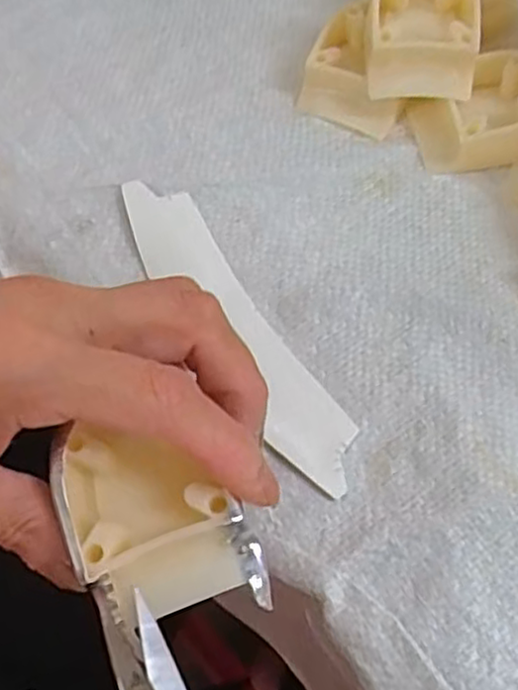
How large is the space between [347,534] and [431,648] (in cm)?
4.7

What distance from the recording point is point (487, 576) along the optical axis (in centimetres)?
23.5

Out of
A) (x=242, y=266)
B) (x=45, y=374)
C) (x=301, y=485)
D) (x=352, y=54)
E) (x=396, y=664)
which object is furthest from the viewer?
(x=352, y=54)

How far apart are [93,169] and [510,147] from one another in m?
0.18

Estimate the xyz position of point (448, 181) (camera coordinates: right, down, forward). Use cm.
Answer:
(8.4, -7.3, 30.5)

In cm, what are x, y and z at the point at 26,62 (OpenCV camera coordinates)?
(-11.3, -13.7, 34.2)

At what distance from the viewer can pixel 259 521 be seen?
9.85 inches

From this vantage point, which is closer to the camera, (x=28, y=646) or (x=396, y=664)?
(x=396, y=664)

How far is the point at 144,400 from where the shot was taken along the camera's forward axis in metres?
0.16

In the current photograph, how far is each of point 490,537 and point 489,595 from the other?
0.02m

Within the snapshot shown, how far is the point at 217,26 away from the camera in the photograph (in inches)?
13.92

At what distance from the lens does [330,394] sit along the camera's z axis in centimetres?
26.7

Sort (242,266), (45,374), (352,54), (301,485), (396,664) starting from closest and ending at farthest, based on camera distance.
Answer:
(45,374) → (396,664) → (301,485) → (242,266) → (352,54)

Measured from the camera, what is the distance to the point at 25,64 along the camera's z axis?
34.1 cm

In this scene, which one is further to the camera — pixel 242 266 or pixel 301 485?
pixel 242 266

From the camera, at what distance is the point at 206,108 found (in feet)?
1.07

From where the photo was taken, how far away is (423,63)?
0.977ft

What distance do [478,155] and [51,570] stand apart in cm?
23.9

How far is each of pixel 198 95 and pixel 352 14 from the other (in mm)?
80

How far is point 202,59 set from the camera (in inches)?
13.43

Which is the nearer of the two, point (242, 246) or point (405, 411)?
point (405, 411)

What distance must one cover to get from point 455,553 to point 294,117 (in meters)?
0.20

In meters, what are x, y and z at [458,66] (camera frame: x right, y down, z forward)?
(0.086, -0.120, 0.298)
